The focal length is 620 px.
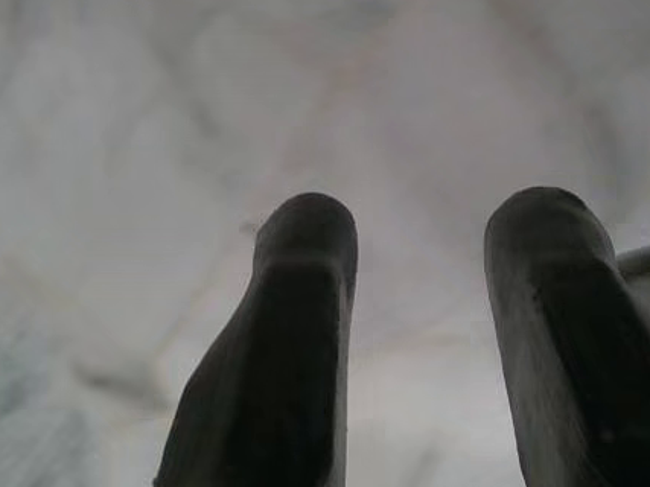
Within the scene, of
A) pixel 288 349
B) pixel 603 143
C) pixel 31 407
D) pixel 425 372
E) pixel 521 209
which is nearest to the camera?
pixel 288 349

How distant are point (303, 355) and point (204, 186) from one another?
1.941 feet

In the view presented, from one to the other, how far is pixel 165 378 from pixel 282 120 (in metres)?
0.294

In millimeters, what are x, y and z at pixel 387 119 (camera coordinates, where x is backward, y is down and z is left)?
(-592, -121, -61)

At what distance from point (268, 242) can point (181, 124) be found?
582 millimetres

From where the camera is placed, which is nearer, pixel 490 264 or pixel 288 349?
pixel 288 349

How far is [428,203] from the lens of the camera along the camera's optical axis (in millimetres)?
595

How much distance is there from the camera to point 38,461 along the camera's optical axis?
28.75 inches

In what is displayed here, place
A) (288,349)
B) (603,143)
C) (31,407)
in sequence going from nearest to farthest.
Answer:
(288,349) < (603,143) < (31,407)

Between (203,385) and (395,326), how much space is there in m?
0.562

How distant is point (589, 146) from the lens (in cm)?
55.7

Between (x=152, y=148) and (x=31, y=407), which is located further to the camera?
(x=31, y=407)

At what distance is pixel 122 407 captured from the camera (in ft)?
2.260

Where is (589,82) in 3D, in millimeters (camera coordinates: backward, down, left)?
(-550, -150, -247)

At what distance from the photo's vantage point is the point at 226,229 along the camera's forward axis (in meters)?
0.640

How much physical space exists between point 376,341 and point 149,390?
0.806 feet

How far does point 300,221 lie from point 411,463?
597 mm

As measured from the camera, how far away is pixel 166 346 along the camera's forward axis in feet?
2.194

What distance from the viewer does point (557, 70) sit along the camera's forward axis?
55.4cm

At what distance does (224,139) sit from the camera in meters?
0.628

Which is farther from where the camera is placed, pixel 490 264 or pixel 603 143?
pixel 603 143

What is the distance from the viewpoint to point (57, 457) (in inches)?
28.39

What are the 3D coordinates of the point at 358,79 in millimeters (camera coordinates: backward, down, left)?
(-593, -159, -33)
